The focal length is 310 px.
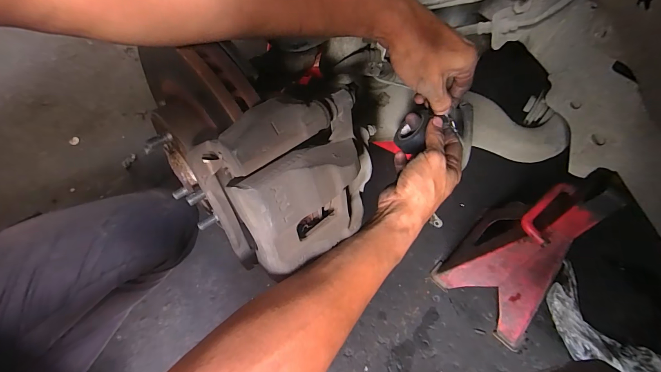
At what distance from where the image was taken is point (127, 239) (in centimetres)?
45.1

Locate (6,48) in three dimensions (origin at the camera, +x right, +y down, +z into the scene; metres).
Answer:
(-1.118, -0.474, 1.083)

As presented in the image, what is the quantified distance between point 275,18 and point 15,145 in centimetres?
102.1

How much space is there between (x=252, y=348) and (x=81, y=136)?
965 millimetres

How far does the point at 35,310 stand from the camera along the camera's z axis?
0.368 meters

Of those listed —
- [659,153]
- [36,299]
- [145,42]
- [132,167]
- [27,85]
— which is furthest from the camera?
[27,85]

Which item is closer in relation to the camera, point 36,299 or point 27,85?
point 36,299

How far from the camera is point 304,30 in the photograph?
26.3cm

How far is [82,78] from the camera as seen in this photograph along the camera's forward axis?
1.030 meters

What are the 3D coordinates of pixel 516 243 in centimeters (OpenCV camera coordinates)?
(32.9, 10.1, 55.7)

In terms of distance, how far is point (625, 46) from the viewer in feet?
1.056

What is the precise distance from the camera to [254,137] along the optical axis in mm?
229

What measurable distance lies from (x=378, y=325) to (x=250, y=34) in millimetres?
577

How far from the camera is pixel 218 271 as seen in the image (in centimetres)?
69.2

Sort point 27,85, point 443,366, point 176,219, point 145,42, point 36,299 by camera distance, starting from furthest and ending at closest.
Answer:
point 27,85, point 443,366, point 176,219, point 36,299, point 145,42

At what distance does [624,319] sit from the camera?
702mm

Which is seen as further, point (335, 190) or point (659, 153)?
point (659, 153)

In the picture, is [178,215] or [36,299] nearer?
[36,299]

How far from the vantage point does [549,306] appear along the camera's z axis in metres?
0.659

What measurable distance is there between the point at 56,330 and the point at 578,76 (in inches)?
28.33

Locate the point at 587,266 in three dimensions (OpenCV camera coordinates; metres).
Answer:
(0.641, 0.201, 0.783)

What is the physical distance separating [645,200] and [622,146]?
67 millimetres

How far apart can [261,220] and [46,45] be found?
1394mm
